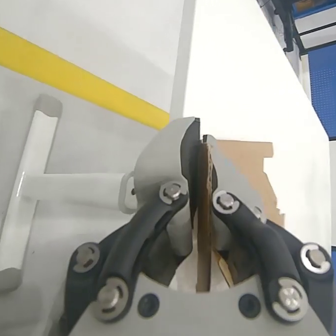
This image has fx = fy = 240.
How far is the spot at (125, 138) beyond the spot at (104, 183) as seen from the camera?
Options: 263 mm | 476 mm
Answer: 476 mm
What distance is the spot at (78, 208) from the camera at?
Options: 1308 mm | 748 mm
Answer: 748 mm
From the camera, how far is the spot at (151, 204)?
Options: 88 mm | 47 mm
Answer: 88 mm
Identify whichever of the spot at (249, 92) and the spot at (302, 30) lies farther from the camera.
Options: the spot at (249, 92) | the spot at (302, 30)
Answer: the spot at (302, 30)
